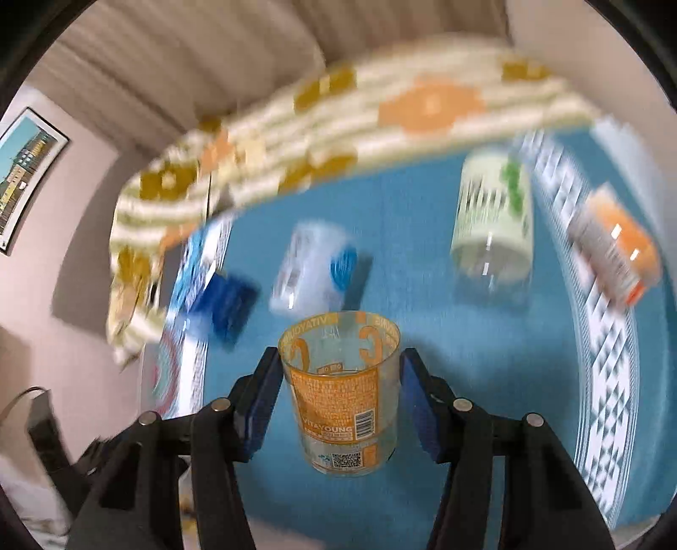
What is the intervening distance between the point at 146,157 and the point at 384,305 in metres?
1.776

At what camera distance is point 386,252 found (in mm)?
236

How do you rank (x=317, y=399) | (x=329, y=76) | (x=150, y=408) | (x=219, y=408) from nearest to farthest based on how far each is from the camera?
1. (x=219, y=408)
2. (x=317, y=399)
3. (x=150, y=408)
4. (x=329, y=76)

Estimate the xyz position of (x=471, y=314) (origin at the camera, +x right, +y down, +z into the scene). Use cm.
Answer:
(10.3, 2.0, 18.4)

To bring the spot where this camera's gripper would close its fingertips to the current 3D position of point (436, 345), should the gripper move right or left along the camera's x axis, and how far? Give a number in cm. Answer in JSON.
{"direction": "right", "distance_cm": 7.4}

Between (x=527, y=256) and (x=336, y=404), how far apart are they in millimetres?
149

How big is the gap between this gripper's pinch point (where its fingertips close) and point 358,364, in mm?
14

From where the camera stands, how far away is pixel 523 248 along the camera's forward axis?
13.4 cm

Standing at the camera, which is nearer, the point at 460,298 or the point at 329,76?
the point at 460,298

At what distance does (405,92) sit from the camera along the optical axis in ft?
1.897

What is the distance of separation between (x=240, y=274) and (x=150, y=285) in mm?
790

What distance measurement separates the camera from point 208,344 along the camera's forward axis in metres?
0.305

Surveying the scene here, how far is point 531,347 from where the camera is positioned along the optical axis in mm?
152

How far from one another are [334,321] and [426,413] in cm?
7.1

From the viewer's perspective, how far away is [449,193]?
227 mm

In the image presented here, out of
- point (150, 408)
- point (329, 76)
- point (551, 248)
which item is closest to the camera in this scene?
point (551, 248)

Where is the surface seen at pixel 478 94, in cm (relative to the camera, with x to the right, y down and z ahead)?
(37.0, -51.8, 47.0)

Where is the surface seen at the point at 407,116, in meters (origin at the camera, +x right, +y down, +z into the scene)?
(0.176, -0.444, 0.546)

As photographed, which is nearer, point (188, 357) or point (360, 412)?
point (360, 412)

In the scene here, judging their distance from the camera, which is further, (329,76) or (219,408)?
(329,76)

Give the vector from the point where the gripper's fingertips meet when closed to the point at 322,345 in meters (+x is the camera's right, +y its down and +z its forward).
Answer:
(-0.010, -0.007, 0.006)

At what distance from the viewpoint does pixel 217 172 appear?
892mm

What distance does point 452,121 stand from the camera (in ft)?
1.581

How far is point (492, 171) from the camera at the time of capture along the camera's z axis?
0.487 feet

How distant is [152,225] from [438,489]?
4.008 ft

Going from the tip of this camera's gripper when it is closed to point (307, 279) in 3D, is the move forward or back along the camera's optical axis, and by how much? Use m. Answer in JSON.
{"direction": "forward", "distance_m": 0.064}
